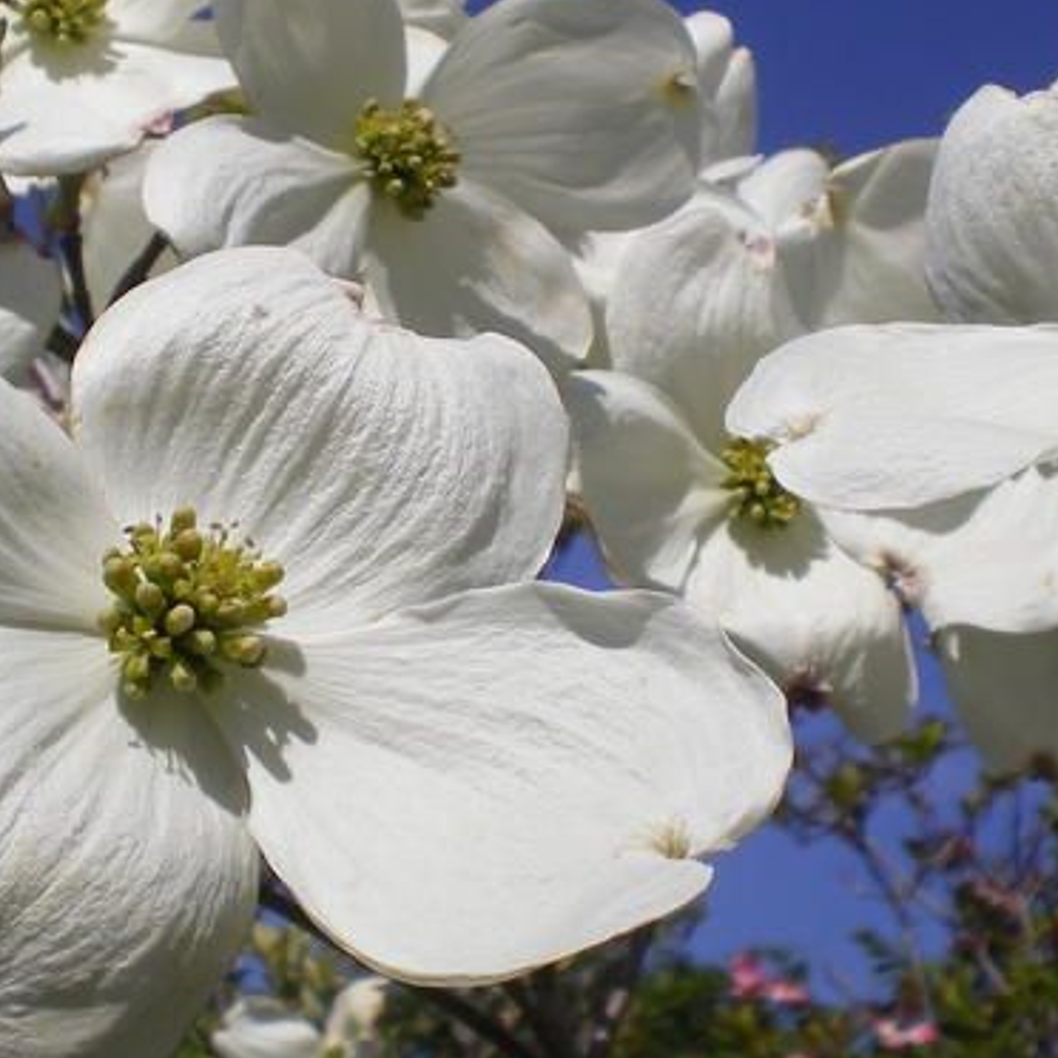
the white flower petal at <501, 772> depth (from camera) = 23.7 centimetres
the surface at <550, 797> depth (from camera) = 23.5 centimetres
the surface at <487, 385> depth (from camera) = 25.0 centimetres
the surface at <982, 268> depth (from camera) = 26.4 centimetres
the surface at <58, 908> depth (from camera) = 21.9 centimetres
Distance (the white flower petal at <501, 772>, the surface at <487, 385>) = 3.1 centimetres
